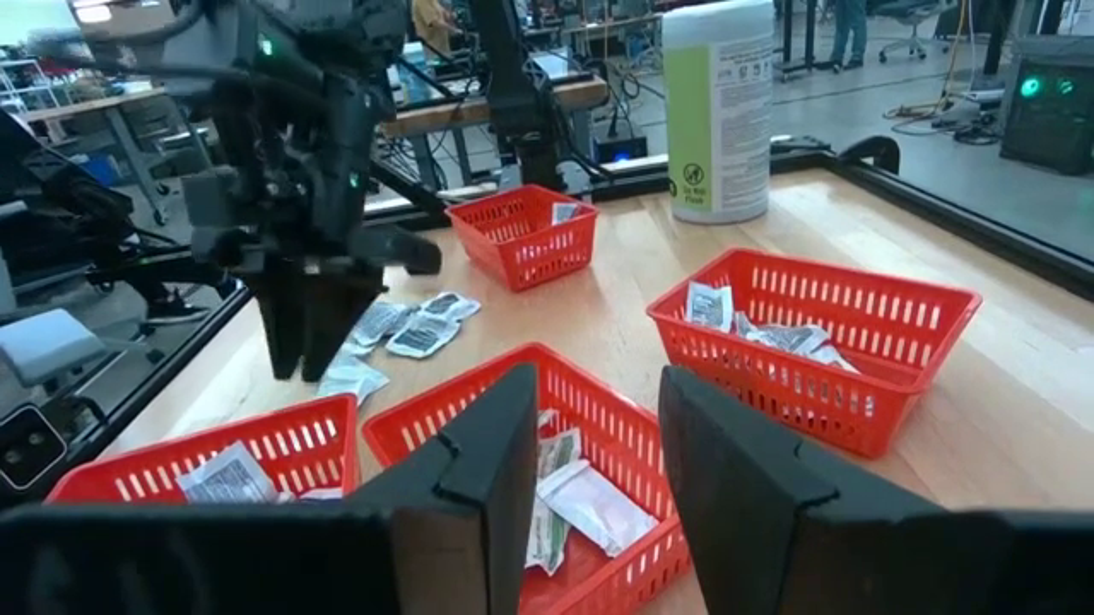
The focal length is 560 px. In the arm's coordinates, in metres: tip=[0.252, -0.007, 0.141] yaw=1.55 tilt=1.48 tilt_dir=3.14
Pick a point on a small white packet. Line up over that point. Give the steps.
Small white packet: pixel (578, 494)
Spot straight below the gripper: below the picture
Error right in the picture ~ -0.017 m
Error up in the picture ~ 0.122 m
Picture right, in the arm's axes = (cos(yaw), sin(yaw)) = (cos(1.55), sin(1.55)) = (0.021, 1.000)
Picture up, in the arm's axes = (-sin(yaw), cos(yaw)) = (-1.000, 0.021)
Move = error right * picture right + error up * picture up = -0.017 * (0.021, 1.000) + 0.122 * (-1.000, 0.021) = (-0.122, -0.014) m
New position = tip + move = (0.252, -0.007) + (-0.122, -0.014) = (0.130, -0.021) m
Distance to move = sqrt((-0.122)**2 + (-0.014)**2) = 0.123 m
Lined up to begin with (within 0.02 m)? 0.123 >= 0.02, so no
